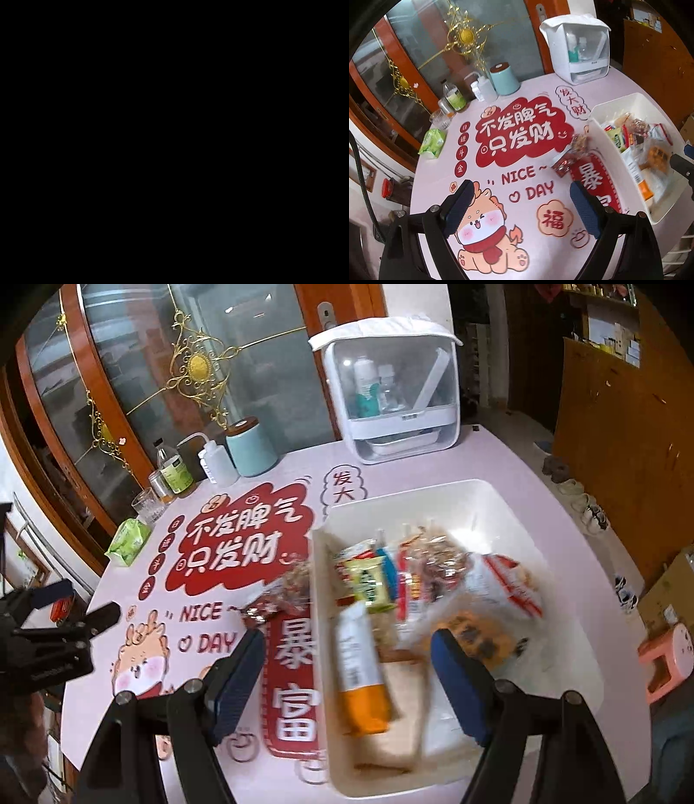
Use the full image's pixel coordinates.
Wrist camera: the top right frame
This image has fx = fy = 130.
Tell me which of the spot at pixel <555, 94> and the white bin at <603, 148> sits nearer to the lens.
the white bin at <603, 148>

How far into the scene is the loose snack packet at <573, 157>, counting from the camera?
approx. 12 inches

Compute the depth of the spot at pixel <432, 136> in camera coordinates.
approx. 19 inches

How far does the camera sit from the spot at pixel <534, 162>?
approx. 14 inches

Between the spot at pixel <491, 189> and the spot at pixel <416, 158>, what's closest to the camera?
the spot at pixel <491, 189>

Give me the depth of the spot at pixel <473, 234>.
approx. 11 inches

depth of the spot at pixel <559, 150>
approx. 14 inches

